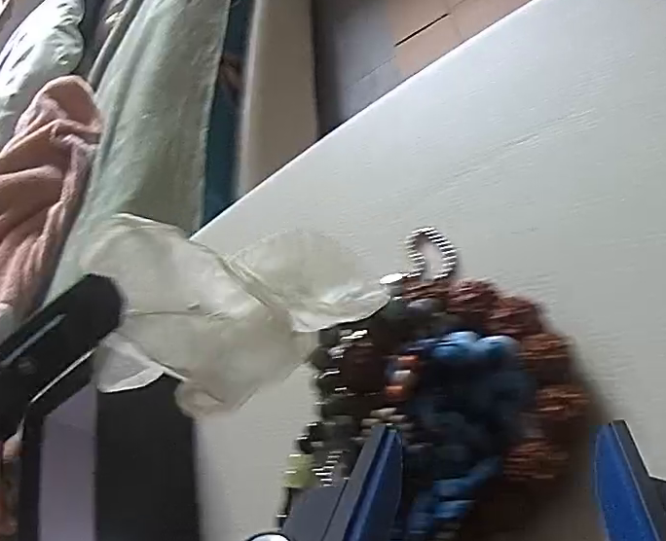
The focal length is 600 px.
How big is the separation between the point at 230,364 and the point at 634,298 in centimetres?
12.8

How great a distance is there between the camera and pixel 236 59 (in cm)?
90.2

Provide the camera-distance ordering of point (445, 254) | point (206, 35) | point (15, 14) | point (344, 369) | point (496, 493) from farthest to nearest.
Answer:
point (15, 14), point (206, 35), point (445, 254), point (344, 369), point (496, 493)

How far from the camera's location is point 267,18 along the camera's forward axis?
1.04 metres

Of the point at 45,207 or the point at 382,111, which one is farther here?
the point at 45,207

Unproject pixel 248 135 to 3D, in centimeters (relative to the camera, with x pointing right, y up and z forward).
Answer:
(-12.1, 18.2, 80.5)

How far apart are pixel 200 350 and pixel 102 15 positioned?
37.14 inches

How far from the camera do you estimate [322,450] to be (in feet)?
0.79

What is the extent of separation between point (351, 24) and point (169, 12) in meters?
0.64

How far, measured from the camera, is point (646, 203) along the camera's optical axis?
18.3 centimetres

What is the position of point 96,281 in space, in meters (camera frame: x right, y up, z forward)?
(-0.072, -0.003, 0.172)

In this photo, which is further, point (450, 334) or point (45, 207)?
point (45, 207)

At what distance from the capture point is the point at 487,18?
102.0cm

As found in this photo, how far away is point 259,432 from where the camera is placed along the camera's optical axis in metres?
0.27

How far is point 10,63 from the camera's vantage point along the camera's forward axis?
0.92m

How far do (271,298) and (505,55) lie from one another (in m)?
0.17

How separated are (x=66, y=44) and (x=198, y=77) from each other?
271 mm

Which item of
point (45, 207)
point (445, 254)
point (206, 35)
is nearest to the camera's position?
point (445, 254)

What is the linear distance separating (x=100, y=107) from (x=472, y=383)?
70.9 centimetres

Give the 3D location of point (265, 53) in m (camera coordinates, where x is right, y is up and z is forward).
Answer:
(-0.129, 0.364, 0.971)

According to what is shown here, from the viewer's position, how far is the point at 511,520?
0.17m

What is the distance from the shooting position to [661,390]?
155mm
